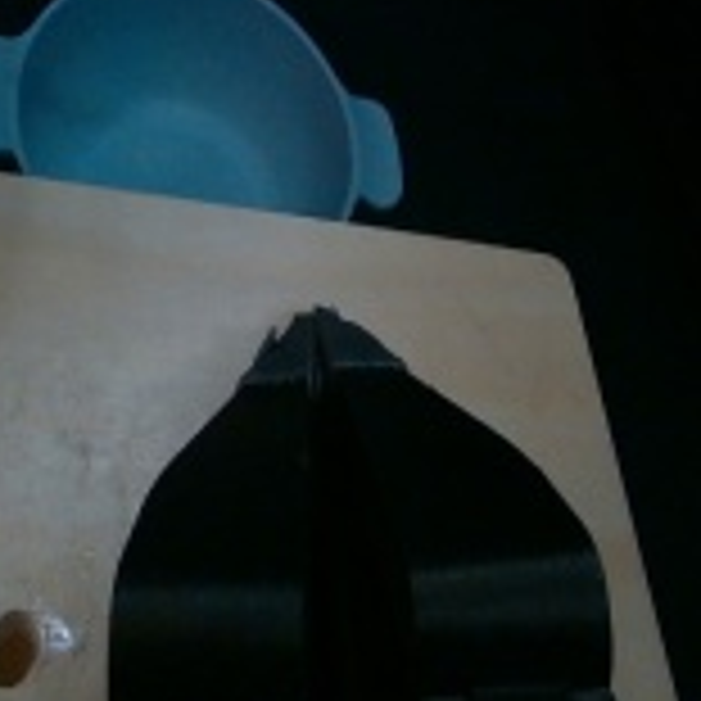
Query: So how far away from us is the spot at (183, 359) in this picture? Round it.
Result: 0.14 metres
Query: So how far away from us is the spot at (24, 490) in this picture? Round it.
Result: 0.12 metres
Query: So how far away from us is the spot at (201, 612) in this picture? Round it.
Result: 0.07 metres
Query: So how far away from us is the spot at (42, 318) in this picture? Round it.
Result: 0.13 metres
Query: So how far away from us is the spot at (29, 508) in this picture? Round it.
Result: 0.12 metres
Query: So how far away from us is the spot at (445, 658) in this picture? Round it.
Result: 0.07 metres
